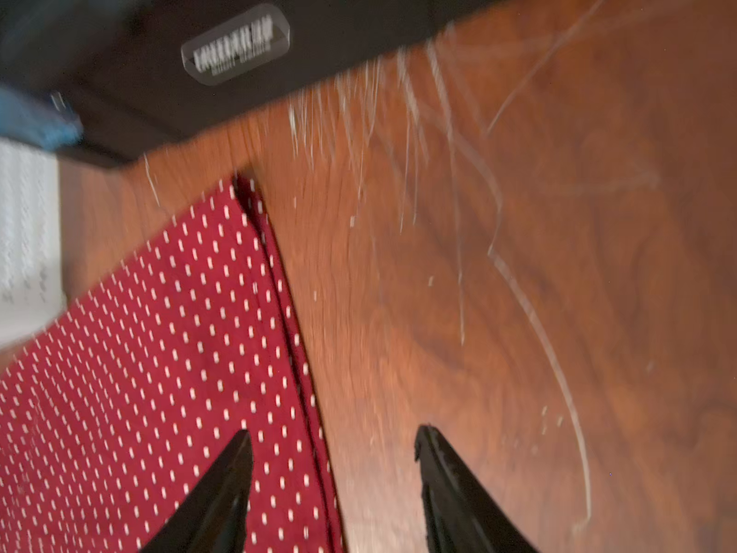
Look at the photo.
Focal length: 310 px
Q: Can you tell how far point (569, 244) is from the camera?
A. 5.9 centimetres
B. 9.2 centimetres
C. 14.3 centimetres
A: C
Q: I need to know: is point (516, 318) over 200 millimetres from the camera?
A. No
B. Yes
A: A
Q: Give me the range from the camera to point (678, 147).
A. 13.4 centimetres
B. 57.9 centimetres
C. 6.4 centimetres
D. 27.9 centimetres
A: A
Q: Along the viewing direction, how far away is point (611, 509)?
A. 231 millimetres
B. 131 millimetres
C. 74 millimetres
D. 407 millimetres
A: B
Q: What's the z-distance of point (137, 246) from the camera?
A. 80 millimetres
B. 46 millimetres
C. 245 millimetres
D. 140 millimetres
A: C
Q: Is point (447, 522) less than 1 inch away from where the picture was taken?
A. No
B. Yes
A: A
